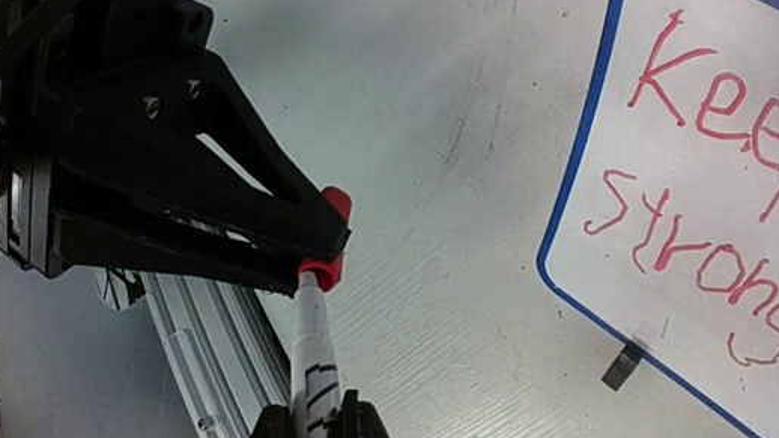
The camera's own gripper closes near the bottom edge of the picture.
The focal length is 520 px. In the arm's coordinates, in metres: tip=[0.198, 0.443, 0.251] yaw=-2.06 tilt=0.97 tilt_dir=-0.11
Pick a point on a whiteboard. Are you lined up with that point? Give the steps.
Whiteboard: pixel (672, 243)
Going straight down, the gripper lands at: (325, 429)
Gap right in the image ≈ 0.102 m
Gap up in the image ≈ 0.057 m
Image right, in the arm's axes = (cos(yaw), sin(yaw)) = (cos(-2.06), sin(-2.06)) = (-0.470, -0.883)
Image up, in the arm's axes = (-sin(yaw), cos(yaw)) = (0.883, -0.470)
Move = gap right × image right + gap up × image up = 0.102 × (-0.470, -0.883) + 0.057 × (0.883, -0.470) = (0.002, -0.117) m
Target = tip + move = (0.198, 0.443) + (0.002, -0.117) = (0.200, 0.326) m
Distance to move = √(0.002² + (-0.117)²) = 0.117 m
Lined up (within 0.02 m)? 0.117 ≥ 0.02, so no
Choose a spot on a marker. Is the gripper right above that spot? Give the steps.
Marker: pixel (318, 398)
Going straight down, the gripper lands at: (325, 429)
Gap right in the image ≈ 0.000 m
Gap up in the image ≈ 0.006 m
Image right, in the arm's axes = (cos(yaw), sin(yaw)) = (cos(-2.06), sin(-2.06)) = (-0.470, -0.883)
Image up, in the arm's axes = (-sin(yaw), cos(yaw)) = (0.883, -0.470)
Move = gap right × image right + gap up × image up = 0.000 × (-0.470, -0.883) + 0.006 × (0.883, -0.470) = (0.005, -0.003) m
Target = tip + move = (0.198, 0.443) + (0.005, -0.003) = (0.203, 0.440) m
Distance to move = √(0.005² + (-0.003)²) = 0.006 m
Lined up (within 0.02 m)? 0.006 < 0.02, so yes
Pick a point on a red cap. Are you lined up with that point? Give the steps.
Red cap: pixel (328, 273)
Going straight down, the gripper lands at: (325, 429)
Gap right in the image ≈ -0.015 m
Gap up in the image ≈ 0.039 m
Image right, in the arm's axes = (cos(yaw), sin(yaw)) = (cos(-2.06), sin(-2.06)) = (-0.470, -0.883)
Image up, in the arm's axes = (-sin(yaw), cos(yaw)) = (0.883, -0.470)
Move = gap right × image right + gap up × image up = -0.015 × (-0.470, -0.883) + 0.039 × (0.883, -0.470) = (0.041, -0.005) m
Target = tip + move = (0.198, 0.443) + (0.041, -0.005) = (0.239, 0.438) m
Distance to move = √(0.041² + (-0.005)²) = 0.041 m
Lined up (within 0.02 m)? 0.041 ≥ 0.02, so no
